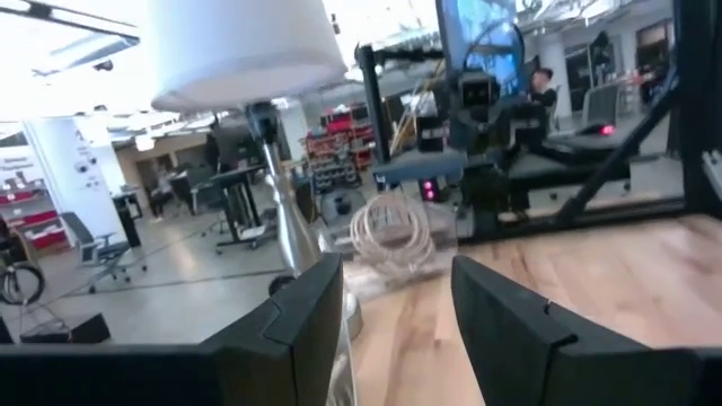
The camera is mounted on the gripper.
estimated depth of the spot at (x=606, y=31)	329 centimetres.
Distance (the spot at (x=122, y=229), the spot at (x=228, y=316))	312 centimetres.
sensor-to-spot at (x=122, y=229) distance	463 centimetres.
